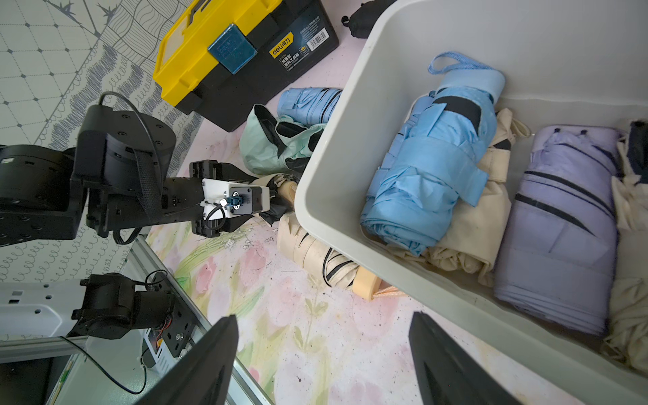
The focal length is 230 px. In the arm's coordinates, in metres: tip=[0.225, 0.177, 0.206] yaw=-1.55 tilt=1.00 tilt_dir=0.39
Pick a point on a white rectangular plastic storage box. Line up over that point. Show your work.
White rectangular plastic storage box: pixel (568, 49)
Where the gripper would land: (409, 320)
Offset right in the image ≈ 0.158 m
Offset up in the image ≈ 0.173 m
Image right, in the arm's axes = (cos(yaw), sin(yaw)) = (cos(-1.55), sin(-1.55)) = (0.021, -1.000)
Image up, in the arm's axes = (-sin(yaw), cos(yaw)) = (1.000, 0.021)
Move = offset right × image right + offset up × image up = 0.158 × (0.021, -1.000) + 0.173 × (1.000, 0.021) = (0.176, -0.154) m
New position = tip + move = (0.225, 0.177) + (0.176, -0.154) = (0.401, 0.023) m
Distance to move = √(0.176² + (-0.154)²) = 0.234 m
Lined up to begin with (within 0.02 m)? 0.234 ≥ 0.02, so no
